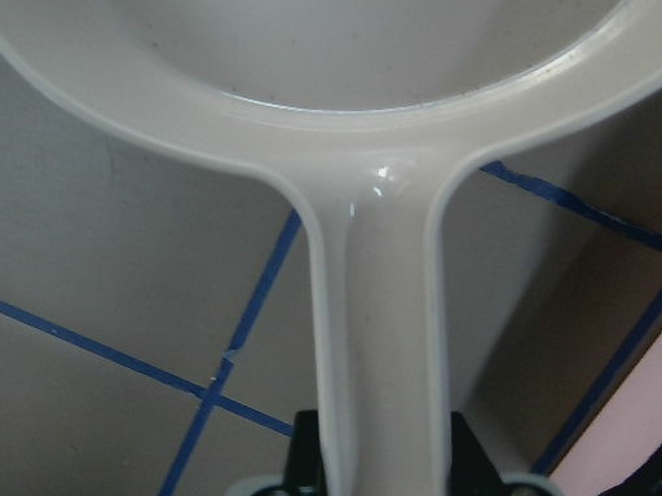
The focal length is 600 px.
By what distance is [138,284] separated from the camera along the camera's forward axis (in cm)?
42.2

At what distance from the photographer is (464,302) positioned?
0.40 meters

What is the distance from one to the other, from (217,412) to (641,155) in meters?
0.34

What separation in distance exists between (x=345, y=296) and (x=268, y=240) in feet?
0.87

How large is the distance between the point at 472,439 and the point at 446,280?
0.851ft

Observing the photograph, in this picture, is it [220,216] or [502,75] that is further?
[220,216]

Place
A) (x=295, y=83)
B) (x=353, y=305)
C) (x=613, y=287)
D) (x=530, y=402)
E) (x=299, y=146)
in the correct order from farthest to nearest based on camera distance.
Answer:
(x=530, y=402), (x=613, y=287), (x=295, y=83), (x=299, y=146), (x=353, y=305)

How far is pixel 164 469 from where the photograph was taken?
0.47m

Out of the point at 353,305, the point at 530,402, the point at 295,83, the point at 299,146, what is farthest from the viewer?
the point at 530,402

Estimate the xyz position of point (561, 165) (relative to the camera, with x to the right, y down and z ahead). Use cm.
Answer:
(14.1, -5.0, 36.2)

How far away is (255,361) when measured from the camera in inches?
17.02

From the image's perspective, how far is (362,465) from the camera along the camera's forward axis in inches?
5.36

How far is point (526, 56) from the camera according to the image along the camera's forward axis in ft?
0.58

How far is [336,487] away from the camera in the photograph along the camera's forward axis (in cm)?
13.2

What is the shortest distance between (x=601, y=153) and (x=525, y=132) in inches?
9.54

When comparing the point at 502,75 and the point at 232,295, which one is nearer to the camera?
the point at 502,75

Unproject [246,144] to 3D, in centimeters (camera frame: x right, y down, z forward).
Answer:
(-2.3, -2.8, 16.1)

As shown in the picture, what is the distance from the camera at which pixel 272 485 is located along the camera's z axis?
0.396ft

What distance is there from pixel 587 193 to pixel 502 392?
0.491ft

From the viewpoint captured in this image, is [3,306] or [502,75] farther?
[3,306]

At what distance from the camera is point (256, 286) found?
0.41m

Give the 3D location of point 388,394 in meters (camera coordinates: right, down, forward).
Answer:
(0.013, 0.033, 0.137)

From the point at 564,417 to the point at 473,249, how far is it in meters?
0.14
